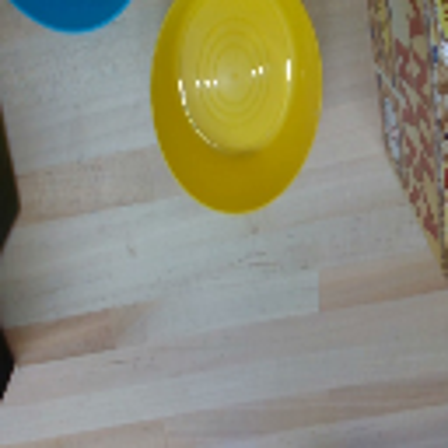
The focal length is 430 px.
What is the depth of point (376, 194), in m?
0.36
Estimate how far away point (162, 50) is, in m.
0.31
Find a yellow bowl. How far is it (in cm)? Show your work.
Position in the image: (236, 85)
Opposite edges: (155, 106), (320, 106)
Size in the image = 320 − 155 = 165 px
Actual size ≈ 11.8 cm
Depth = focal length × actual size / size in the image = 430 × 11.8 / 165 = 30.8 cm
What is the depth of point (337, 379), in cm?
43.7
